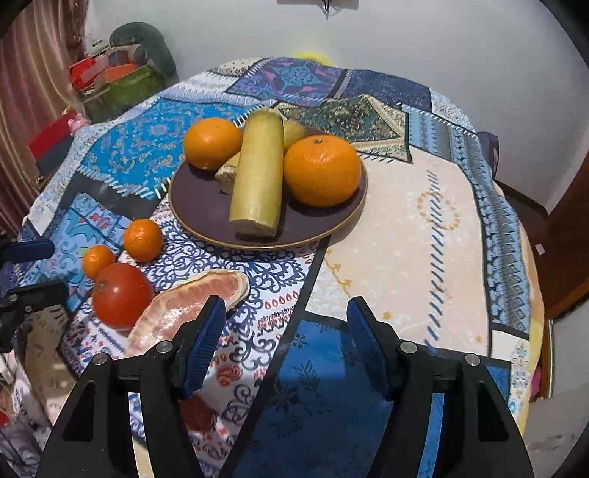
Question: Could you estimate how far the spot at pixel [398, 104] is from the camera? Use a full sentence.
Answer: Measured from the camera, the spot at pixel [398, 104] is 0.368 m away.

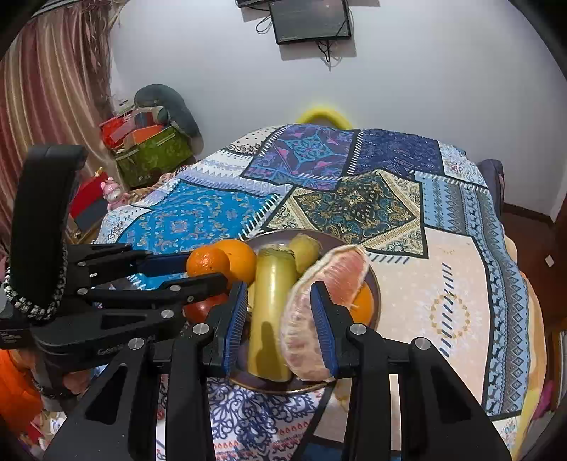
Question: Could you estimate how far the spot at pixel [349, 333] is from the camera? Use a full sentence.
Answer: Measured from the camera, the spot at pixel [349, 333] is 0.075 m away.

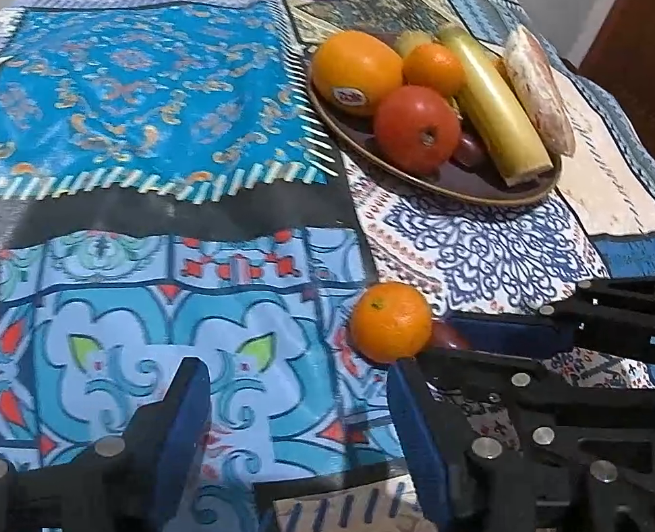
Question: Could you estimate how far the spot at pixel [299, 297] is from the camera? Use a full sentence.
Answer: Measured from the camera, the spot at pixel [299, 297] is 0.182 m away.

